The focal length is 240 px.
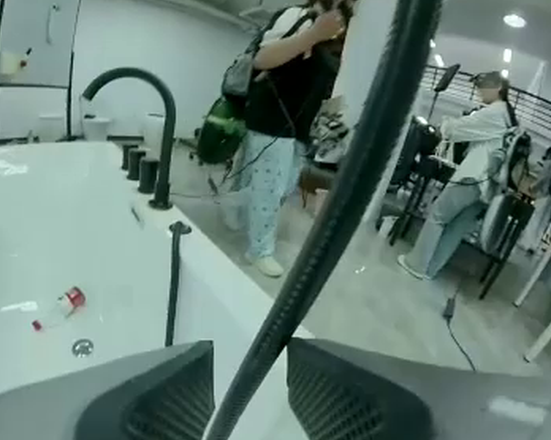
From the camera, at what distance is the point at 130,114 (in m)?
3.44

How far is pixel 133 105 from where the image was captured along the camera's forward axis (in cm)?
340.1

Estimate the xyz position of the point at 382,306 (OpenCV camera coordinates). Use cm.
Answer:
(67.3, 53.0, 139.7)

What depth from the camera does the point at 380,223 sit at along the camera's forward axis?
2440 millimetres

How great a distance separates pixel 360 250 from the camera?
6.468ft

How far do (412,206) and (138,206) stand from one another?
2.27 meters

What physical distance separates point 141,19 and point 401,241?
16.030ft

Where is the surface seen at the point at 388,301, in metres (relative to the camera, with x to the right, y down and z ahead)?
(0.742, 0.522, 1.455)

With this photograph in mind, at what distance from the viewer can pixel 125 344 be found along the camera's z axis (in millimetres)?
519

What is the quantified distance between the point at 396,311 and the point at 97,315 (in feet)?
5.14

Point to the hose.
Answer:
(366, 141)

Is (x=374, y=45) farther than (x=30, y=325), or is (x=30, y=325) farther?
(x=374, y=45)

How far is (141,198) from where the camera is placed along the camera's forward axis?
19.81 inches

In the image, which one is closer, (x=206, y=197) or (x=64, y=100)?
(x=206, y=197)

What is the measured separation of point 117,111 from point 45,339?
158.14 inches

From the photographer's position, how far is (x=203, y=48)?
3752 mm

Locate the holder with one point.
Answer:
[179, 230]

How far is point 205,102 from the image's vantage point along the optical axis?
4.29m
